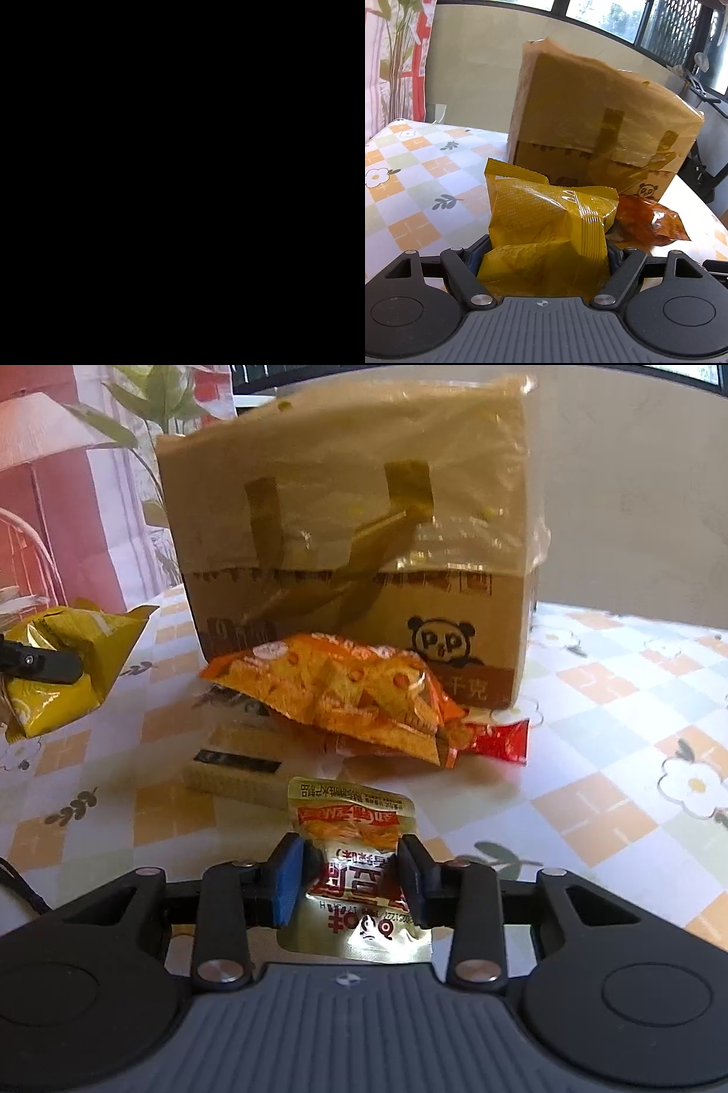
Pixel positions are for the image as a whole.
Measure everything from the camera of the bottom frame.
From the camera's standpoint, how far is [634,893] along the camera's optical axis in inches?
6.70

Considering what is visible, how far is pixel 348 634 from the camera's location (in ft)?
1.05

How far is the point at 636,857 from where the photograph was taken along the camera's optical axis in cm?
18.7

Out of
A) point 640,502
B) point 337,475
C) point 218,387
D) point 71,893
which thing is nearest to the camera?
point 71,893

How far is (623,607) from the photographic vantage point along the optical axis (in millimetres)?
1313

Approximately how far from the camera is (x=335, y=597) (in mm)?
292

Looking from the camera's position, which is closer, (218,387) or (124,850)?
(124,850)

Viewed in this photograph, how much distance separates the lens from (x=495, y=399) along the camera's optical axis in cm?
18.2

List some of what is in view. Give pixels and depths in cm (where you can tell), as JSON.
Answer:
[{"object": "orange chip bag", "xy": [346, 696], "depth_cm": 21.3}, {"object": "red packet", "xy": [499, 740], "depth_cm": 25.6}, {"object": "tall cardboard box", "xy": [352, 544]}, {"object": "pale flat pack", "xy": [240, 770], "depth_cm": 25.1}]

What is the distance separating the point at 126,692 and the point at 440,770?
0.32m

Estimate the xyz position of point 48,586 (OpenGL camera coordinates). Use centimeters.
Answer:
(-49.0, 22.7, -52.9)

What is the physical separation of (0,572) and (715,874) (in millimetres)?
825

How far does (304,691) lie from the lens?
216 mm

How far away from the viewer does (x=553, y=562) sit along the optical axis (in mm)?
1325

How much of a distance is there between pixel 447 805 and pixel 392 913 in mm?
128

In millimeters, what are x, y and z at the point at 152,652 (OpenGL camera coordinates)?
(-250, 92, -473)

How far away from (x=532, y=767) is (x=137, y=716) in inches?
12.66

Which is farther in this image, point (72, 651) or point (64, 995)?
point (72, 651)
